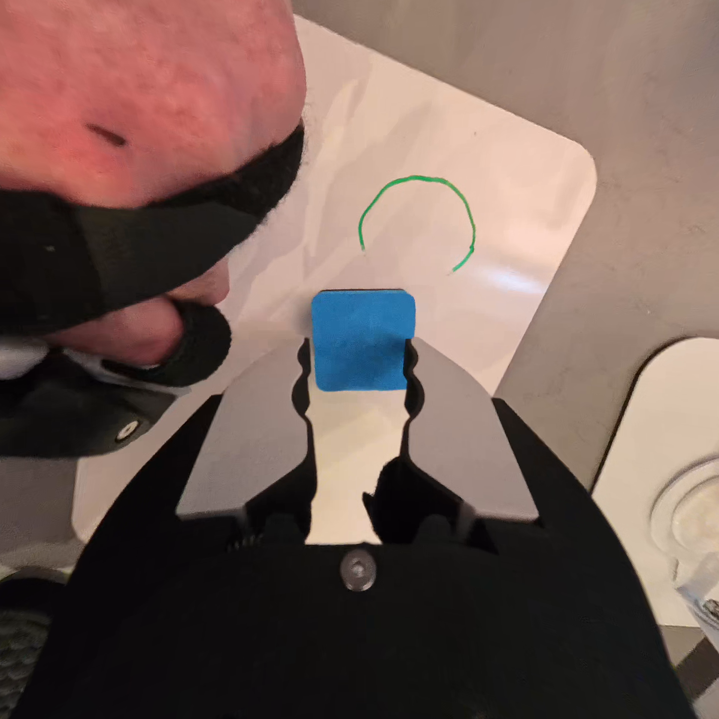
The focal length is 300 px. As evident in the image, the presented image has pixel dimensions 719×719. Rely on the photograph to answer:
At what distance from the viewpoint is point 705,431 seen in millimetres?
191

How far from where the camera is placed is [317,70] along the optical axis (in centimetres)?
13.6

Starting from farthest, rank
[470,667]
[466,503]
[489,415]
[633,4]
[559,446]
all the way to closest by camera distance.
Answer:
[559,446] → [633,4] → [489,415] → [466,503] → [470,667]

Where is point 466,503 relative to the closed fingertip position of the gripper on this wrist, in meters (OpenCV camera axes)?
(0.023, 0.039, -0.081)

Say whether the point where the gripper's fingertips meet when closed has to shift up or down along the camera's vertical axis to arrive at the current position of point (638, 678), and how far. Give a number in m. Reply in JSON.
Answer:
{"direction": "down", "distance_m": 0.053}

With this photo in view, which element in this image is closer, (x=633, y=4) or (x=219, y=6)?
(x=219, y=6)

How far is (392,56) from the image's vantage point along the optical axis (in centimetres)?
13.6

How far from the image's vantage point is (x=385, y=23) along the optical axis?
132 millimetres

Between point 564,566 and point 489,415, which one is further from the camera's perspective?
point 489,415

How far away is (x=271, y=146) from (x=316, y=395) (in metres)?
0.128

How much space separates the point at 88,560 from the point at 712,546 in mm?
341

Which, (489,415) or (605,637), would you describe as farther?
(489,415)

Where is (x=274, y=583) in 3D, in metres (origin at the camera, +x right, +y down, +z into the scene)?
(-0.013, 0.035, 0.048)

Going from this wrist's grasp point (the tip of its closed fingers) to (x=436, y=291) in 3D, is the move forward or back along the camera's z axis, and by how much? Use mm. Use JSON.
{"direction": "forward", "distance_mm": 21}

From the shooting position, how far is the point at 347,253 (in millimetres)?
158

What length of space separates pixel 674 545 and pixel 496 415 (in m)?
0.246

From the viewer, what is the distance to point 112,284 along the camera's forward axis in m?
0.058

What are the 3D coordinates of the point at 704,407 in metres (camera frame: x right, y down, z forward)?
(0.213, 0.029, 0.186)

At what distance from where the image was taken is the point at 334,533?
0.210 meters

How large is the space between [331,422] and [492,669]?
15.0 cm

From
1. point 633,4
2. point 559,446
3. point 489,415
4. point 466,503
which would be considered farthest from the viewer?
point 559,446

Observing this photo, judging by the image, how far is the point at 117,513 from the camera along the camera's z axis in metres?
0.061

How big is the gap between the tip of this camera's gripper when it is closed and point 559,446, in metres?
0.155

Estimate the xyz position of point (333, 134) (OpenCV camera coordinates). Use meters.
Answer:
(-0.012, -0.107, 0.143)

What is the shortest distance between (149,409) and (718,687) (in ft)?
1.675

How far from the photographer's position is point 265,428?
0.080 m

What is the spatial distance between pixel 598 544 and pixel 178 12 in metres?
0.119
